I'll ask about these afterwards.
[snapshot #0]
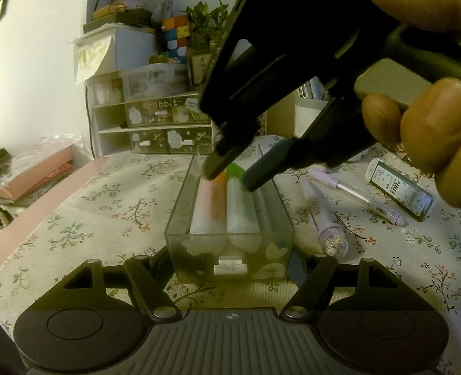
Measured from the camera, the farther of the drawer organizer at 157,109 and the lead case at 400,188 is the drawer organizer.
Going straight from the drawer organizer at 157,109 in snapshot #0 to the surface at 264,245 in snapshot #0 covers 276 millimeters.
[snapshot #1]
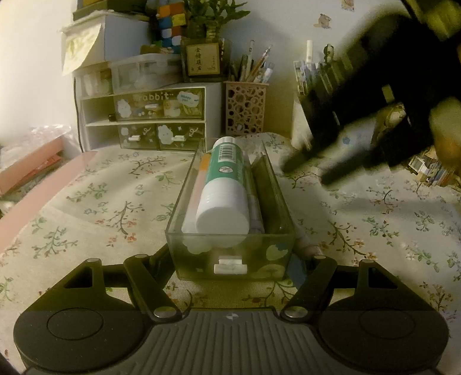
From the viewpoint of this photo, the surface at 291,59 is 357 millimeters away.
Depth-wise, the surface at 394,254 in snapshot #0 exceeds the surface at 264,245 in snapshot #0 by 27 millimeters.
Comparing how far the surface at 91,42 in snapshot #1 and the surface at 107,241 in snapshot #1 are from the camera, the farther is the surface at 91,42 in snapshot #1.
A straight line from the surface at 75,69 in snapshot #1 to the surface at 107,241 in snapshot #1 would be 231 millimeters long.
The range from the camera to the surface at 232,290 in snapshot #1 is 130 millimeters.
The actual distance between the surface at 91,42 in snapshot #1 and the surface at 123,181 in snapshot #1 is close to 191 millimeters.
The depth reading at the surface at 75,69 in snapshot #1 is 208 millimeters.
